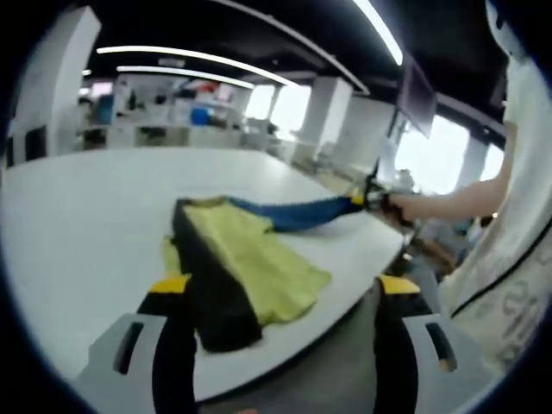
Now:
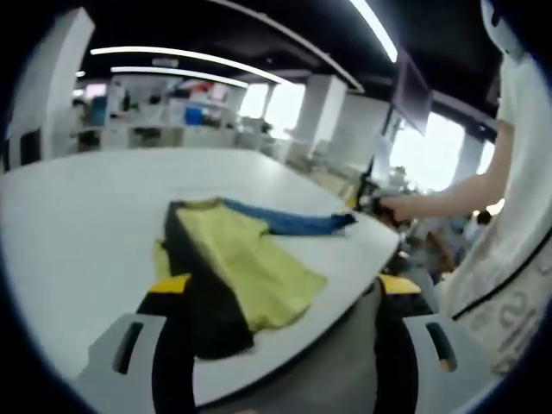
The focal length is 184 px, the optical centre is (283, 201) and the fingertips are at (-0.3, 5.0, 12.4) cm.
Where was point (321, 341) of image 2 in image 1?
[327, 337]
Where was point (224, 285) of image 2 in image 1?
[233, 280]
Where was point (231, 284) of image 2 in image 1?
[240, 278]
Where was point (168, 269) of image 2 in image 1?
[178, 264]
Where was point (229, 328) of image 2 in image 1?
[236, 322]
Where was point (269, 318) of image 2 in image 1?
[277, 313]
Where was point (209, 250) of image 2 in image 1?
[217, 246]
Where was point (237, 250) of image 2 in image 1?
[244, 247]
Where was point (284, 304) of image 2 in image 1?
[291, 299]
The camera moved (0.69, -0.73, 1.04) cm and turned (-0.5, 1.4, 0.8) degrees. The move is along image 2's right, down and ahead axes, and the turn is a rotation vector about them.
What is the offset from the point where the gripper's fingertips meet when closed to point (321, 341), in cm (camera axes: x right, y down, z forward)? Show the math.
In image 1: (327, 337)
Lens distortion: too large to triangulate
Depth ≈ 23.5 cm
Right of the camera ≈ 6.3 cm
Down from the camera ≈ 23.4 cm
Offset = (right, down, depth) - fingertips = (6.3, 23.4, 23.5) - (-0.3, 5.0, 12.4) = (6.6, 18.4, 11.1) cm
Between the fingers? no
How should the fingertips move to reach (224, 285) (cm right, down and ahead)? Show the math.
In image 1: (233, 280)
Lens distortion: too large to triangulate
Depth ≈ 27.1 cm
Right of the camera ≈ -9.7 cm
Down from the camera ≈ 14.0 cm
Offset = (right, down, depth) - fingertips = (-9.7, 14.0, 27.1) - (-0.3, 5.0, 12.4) = (-9.4, 9.0, 14.7) cm
Between the fingers? no
